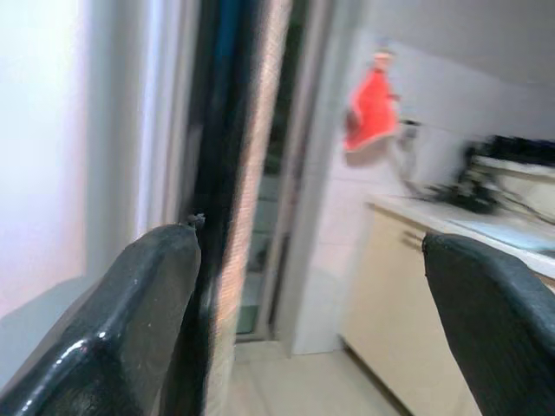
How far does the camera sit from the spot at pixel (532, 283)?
68 millimeters.
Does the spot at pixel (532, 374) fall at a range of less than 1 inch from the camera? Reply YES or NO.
NO.
